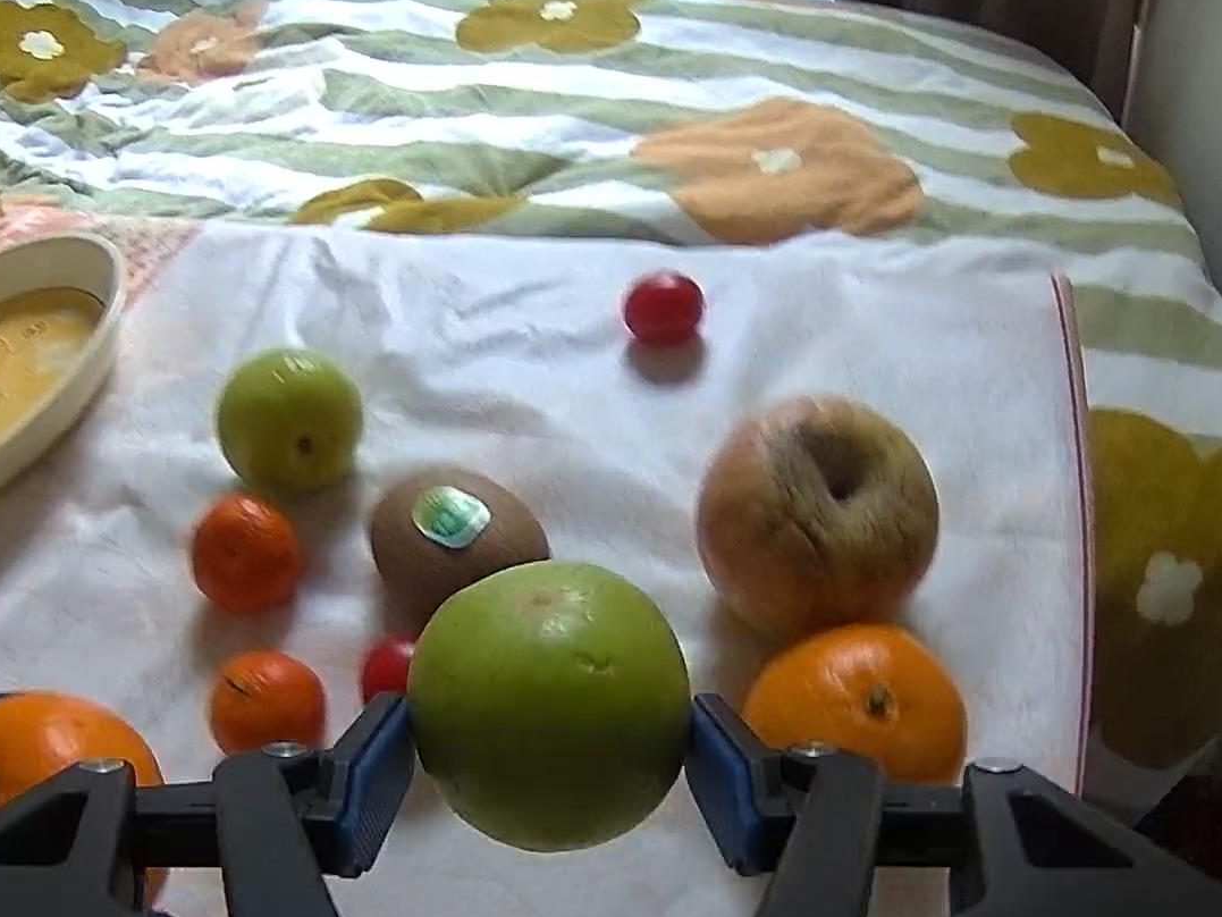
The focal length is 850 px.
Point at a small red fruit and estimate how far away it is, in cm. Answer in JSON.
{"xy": [662, 306], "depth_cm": 32.9}
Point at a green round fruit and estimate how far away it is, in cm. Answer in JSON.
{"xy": [548, 686], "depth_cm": 11.7}
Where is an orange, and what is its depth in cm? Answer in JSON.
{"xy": [870, 691], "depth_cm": 18.9}
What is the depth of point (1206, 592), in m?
0.433
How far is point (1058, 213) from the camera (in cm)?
66.8
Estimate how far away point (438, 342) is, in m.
0.347
